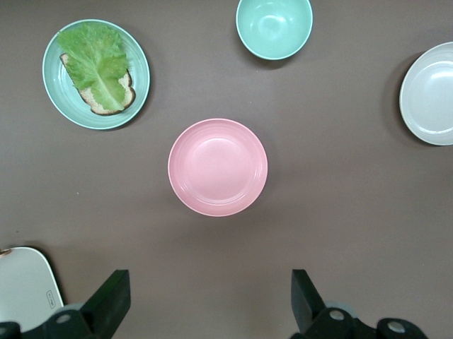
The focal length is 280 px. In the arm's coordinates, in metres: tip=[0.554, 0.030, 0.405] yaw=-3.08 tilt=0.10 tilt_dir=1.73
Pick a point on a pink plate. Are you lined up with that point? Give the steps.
Pink plate: at (217, 160)
Where the gripper would land: (221, 165)
Error right in the picture ≈ -0.008 m
Error up in the picture ≈ 0.010 m
Picture right, in the arm's axes = (cos(yaw), sin(yaw)) = (cos(-3.08), sin(-3.08)) = (-0.998, -0.062)
Picture up, in the arm's axes = (-sin(yaw), cos(yaw)) = (0.062, -0.998)
Move = error right × picture right + error up × picture up = -0.008 × (-0.998, -0.062) + 0.010 × (0.062, -0.998) = (0.009, -0.009) m
New position = tip + move = (0.554, 0.030) + (0.009, -0.009) = (0.563, 0.021) m
Distance to move = √(0.009² + (-0.009)²) = 0.013 m
Lined up (within 0.02 m)? 0.013 < 0.02, so yes
